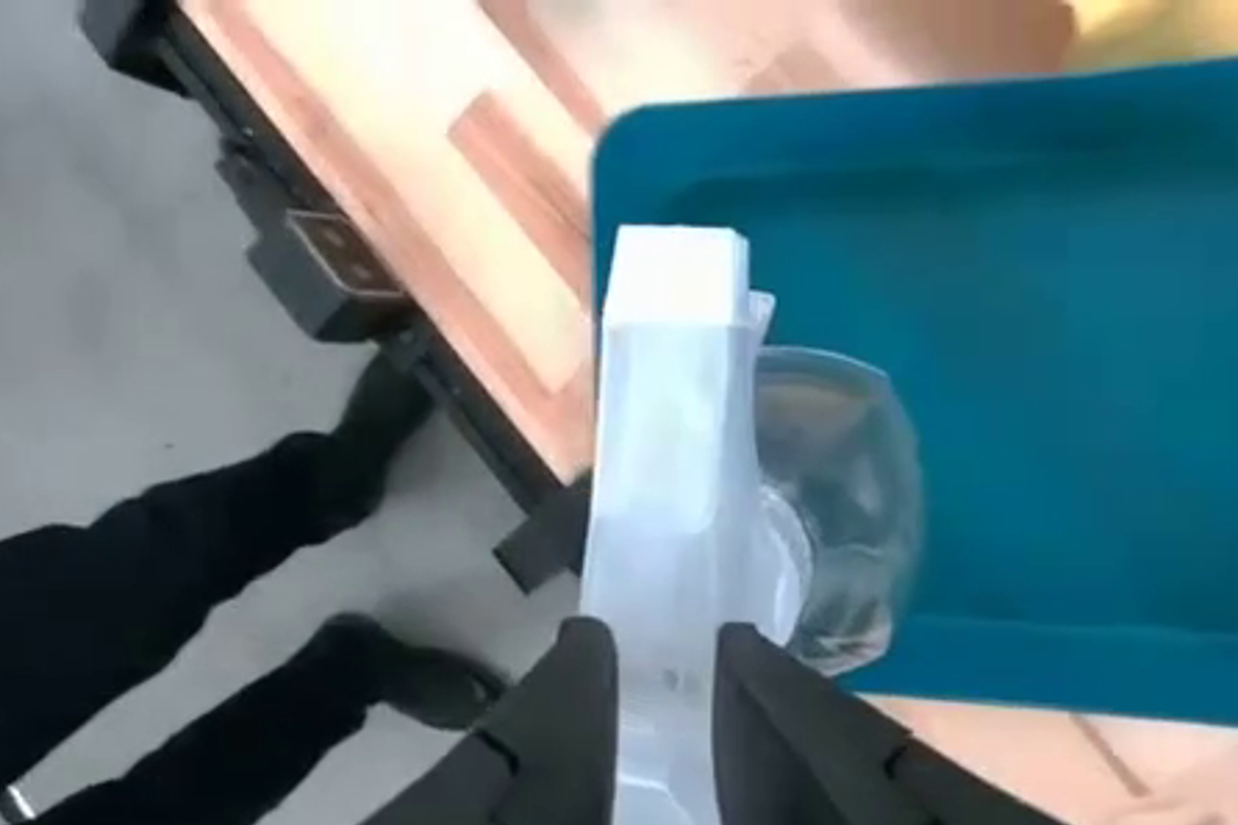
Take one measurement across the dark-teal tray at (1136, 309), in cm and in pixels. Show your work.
Real span: about 18.6 cm
Edge pixels: (1029, 81), (1029, 704)
Span in the image = 704 - 81 = 623 px
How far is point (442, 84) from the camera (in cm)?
36.5
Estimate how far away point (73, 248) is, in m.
1.42
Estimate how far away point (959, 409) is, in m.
0.33
